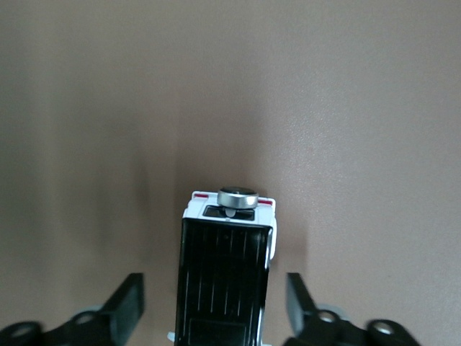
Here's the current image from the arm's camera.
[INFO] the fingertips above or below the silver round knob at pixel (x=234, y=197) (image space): below
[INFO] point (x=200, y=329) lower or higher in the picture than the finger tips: lower
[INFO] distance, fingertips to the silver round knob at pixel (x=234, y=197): 6 centimetres
